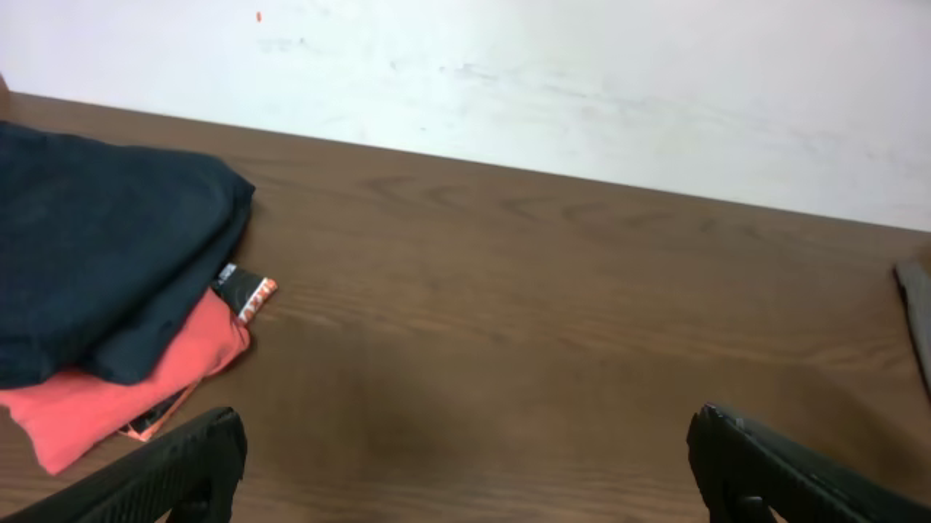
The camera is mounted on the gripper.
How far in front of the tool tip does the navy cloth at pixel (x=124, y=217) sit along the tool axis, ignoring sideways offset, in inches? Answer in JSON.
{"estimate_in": 11.7}
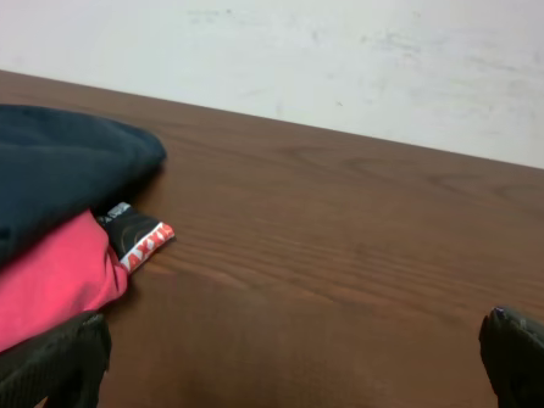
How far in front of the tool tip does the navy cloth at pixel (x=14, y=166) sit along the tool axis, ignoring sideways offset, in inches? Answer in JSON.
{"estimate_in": 5.7}
